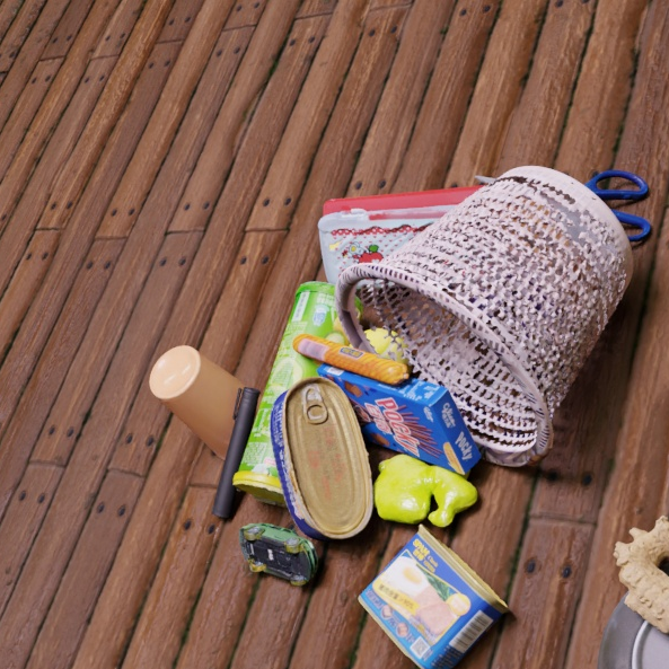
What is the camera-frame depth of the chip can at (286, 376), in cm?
101.1
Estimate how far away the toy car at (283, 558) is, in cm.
95.7
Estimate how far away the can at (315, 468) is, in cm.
94.0
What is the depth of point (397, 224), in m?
0.985
